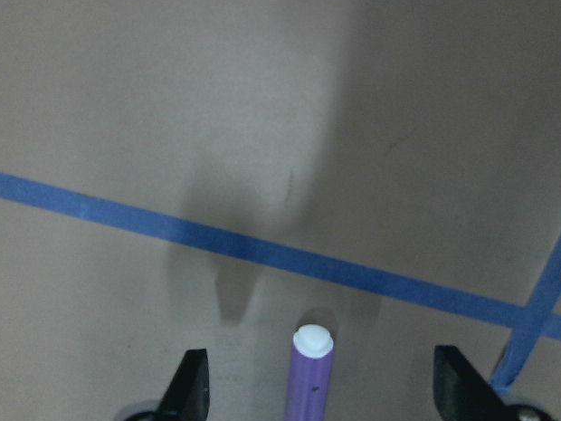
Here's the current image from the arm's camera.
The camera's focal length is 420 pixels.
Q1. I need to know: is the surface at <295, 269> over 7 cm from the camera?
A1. yes

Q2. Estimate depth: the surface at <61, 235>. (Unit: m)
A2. Close to 0.159 m.

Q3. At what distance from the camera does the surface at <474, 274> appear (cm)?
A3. Approximately 15.1 cm.

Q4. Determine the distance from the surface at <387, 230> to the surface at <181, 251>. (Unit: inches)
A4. About 3.0 in apart.

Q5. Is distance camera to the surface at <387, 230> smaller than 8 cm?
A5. no

